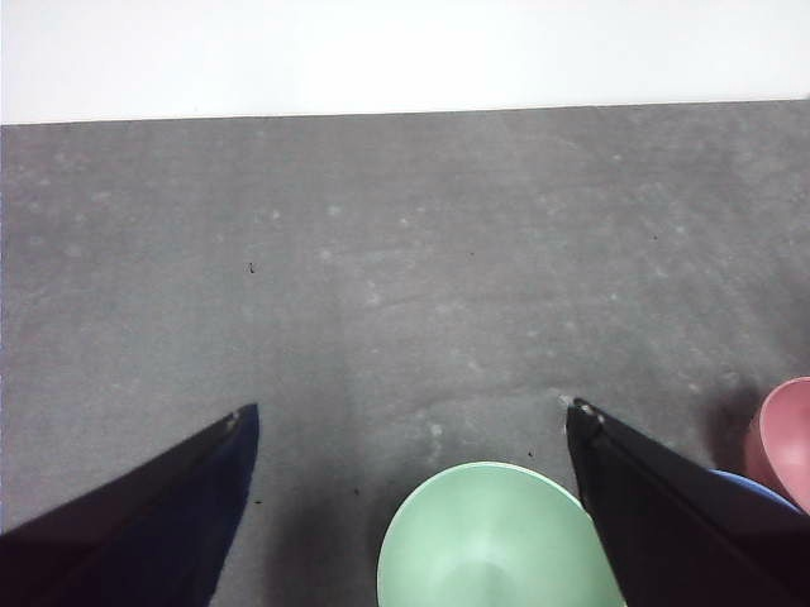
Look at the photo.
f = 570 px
To line the gripper up with the green bowl at (487, 536) in its own frame, it must move 231 mm down.
Looking through the camera, the green bowl at (487, 536) is about 415 mm away.
The lateral correction needed for the green bowl at (487, 536) is to the right.
